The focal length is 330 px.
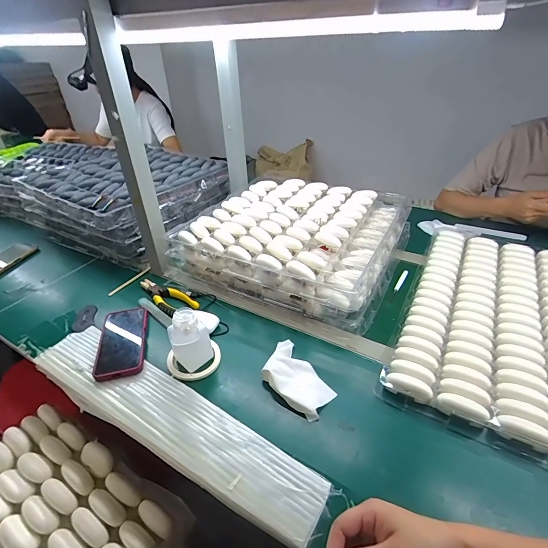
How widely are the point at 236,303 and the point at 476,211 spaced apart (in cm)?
70.6

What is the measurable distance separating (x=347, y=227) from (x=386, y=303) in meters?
0.189

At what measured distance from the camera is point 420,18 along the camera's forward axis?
0.351m

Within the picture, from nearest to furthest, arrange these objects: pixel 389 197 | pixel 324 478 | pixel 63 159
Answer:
pixel 324 478, pixel 389 197, pixel 63 159

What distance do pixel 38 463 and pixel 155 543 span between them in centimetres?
24.9

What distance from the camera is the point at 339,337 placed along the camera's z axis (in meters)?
0.621

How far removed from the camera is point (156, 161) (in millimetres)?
1043

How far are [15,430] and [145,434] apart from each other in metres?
0.309

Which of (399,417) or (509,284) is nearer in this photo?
(399,417)

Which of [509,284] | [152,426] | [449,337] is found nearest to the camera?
[152,426]

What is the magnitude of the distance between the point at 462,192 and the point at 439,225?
166 millimetres

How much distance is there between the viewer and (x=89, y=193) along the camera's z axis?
83.8cm

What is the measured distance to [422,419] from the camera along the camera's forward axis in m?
0.487

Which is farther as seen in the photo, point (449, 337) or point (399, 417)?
point (449, 337)

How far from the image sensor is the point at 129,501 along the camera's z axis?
20.42 inches

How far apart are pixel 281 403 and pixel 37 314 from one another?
1.887 ft

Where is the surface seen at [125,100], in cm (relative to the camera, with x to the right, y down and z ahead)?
(-26.9, -31.5, 60.2)

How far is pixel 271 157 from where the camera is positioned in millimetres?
1993

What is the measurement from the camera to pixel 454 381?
504 millimetres

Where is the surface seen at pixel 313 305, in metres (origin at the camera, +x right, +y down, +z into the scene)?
(0.078, 0.062, 0.648)

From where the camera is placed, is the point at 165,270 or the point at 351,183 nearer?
the point at 165,270

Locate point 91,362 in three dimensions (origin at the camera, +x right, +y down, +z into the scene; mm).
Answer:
(-328, 159, 594)

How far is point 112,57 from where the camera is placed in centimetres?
56.1
